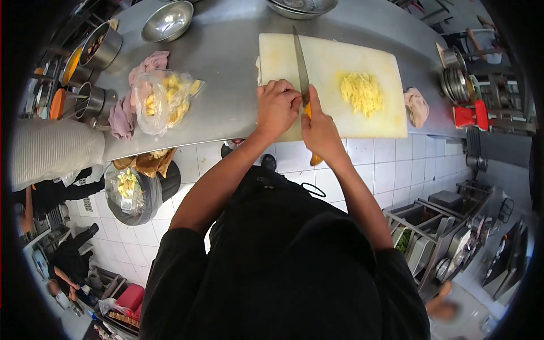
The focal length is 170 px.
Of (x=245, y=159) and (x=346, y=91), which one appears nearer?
(x=245, y=159)

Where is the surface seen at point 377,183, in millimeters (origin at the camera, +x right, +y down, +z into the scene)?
(961, 97, 1463)

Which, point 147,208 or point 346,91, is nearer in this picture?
point 346,91

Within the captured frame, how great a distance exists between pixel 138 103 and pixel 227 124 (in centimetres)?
26.1

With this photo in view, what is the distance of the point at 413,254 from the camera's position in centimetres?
97.5

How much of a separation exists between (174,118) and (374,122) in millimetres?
537

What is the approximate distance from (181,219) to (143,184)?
0.661 m

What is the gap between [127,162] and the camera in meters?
0.549

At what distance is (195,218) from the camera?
253mm

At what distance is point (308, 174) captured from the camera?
1.380 m

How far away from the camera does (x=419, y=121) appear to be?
457 mm

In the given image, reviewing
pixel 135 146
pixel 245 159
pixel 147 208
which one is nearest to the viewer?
pixel 245 159

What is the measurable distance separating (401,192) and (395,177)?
226mm

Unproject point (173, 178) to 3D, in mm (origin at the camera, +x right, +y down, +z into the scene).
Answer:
(-758, 43, 1117)

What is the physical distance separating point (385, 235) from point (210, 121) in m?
0.482

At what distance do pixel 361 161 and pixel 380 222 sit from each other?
1.247 meters

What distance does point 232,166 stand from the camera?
305mm

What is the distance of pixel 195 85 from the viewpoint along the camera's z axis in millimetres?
367

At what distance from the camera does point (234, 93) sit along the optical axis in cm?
40.0

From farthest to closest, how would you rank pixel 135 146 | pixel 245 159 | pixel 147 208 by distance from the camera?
pixel 147 208 > pixel 135 146 > pixel 245 159

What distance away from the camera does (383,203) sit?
5.010 feet

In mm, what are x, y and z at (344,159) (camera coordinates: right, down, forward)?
(126, -25, 310)

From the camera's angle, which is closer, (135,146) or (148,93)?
(148,93)
